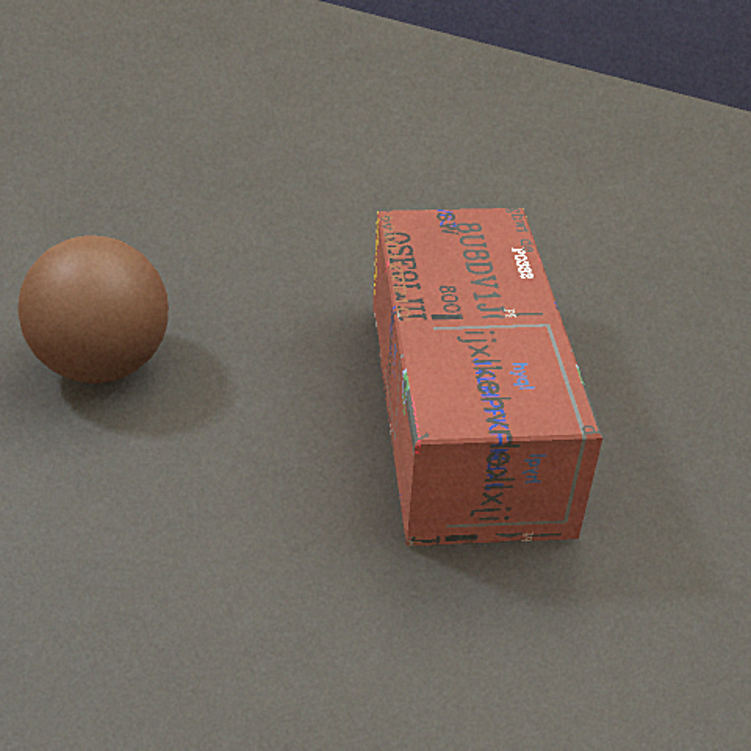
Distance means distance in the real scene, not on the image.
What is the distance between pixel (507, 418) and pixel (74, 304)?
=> 12.2 centimeters
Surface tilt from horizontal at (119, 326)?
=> 70 deg
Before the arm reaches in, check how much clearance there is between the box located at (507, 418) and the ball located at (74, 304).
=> 6.3 centimeters
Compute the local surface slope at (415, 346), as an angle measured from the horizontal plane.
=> 0 deg
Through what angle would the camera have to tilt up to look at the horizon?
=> 41 deg
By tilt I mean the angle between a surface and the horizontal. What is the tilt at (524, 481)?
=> 90 deg
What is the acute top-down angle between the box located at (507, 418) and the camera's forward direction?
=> 7 deg
